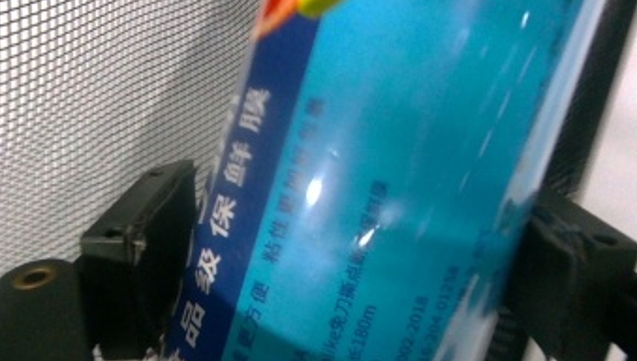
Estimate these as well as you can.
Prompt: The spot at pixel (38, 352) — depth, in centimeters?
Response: Its depth is about 5.0 cm.

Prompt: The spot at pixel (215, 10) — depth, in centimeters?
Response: Its depth is about 20.4 cm.

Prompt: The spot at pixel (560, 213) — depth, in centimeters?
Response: Its depth is about 7.9 cm.

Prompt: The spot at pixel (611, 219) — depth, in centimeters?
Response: Its depth is about 15.6 cm.

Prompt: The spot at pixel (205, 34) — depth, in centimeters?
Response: Its depth is about 20.1 cm.

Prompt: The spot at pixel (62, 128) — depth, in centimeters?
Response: Its depth is about 19.4 cm.

